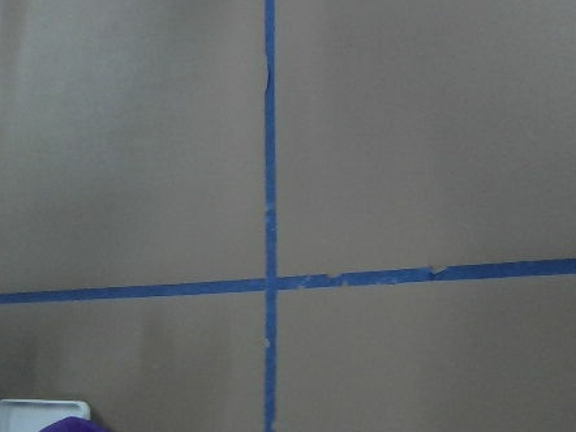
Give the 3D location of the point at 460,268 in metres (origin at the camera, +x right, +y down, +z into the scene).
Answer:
(0.118, 0.036, 0.409)

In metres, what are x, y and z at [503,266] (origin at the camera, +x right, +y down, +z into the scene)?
(0.144, 0.034, 0.395)

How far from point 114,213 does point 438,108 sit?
31.0 centimetres

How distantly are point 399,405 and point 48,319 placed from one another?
0.342 metres

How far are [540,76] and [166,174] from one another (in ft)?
1.060

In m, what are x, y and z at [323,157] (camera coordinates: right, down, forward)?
(0.028, -0.046, 0.473)

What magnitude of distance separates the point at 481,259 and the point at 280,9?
27.5 centimetres

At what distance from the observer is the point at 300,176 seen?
0.481 meters

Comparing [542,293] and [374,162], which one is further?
[374,162]

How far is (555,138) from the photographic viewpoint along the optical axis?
39.1 cm

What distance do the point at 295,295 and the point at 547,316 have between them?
182 millimetres

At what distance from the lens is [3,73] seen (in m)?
0.678

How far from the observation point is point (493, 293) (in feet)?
1.299

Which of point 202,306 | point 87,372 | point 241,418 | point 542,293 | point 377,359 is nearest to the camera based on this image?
point 542,293

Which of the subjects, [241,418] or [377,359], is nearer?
[377,359]

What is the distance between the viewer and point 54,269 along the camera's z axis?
59.1cm

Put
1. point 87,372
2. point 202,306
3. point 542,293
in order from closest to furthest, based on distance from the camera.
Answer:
point 542,293, point 202,306, point 87,372

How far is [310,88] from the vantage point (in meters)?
0.490

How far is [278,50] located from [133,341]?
0.277 meters

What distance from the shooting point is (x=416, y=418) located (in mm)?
408

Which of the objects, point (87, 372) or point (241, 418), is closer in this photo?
point (241, 418)

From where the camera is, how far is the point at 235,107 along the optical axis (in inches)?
20.55

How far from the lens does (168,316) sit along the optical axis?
0.519 m
